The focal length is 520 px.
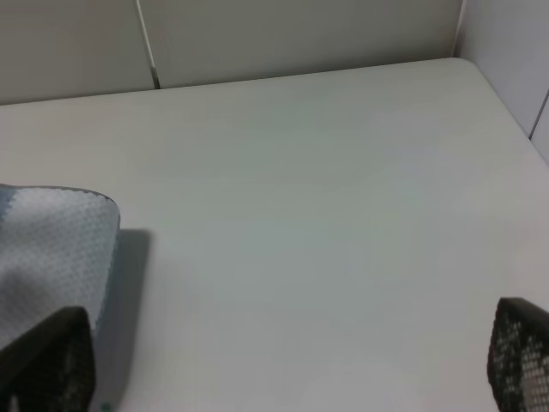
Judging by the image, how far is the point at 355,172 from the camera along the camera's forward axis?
1.791ft

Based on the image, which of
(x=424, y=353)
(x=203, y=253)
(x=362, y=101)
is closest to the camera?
(x=424, y=353)

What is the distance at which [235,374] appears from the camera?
0.400 metres

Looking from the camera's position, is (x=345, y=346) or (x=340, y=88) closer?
(x=345, y=346)

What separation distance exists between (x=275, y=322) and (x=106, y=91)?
0.447 meters

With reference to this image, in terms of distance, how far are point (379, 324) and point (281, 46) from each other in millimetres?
424

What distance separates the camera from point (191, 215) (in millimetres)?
512

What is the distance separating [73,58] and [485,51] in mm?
523

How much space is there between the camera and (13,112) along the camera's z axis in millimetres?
641

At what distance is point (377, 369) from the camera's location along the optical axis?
15.72 inches

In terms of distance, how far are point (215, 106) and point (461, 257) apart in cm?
33.3

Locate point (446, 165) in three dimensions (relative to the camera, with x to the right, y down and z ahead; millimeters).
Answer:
(178, -45, 549)

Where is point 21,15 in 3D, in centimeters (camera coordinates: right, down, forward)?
(-31.0, -23.5, 64.3)

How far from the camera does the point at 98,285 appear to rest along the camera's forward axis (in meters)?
0.413

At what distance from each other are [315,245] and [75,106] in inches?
14.23

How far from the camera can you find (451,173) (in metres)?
0.541

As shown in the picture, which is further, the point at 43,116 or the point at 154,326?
the point at 43,116

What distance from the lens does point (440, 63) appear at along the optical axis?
0.679 meters

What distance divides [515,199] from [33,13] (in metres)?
0.591

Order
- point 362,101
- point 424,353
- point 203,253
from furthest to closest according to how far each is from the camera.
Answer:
point 362,101
point 203,253
point 424,353

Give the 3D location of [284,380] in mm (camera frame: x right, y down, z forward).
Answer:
(6, 130, 396)

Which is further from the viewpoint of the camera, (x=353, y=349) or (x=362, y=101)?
(x=362, y=101)

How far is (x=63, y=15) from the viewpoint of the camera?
64.8 centimetres
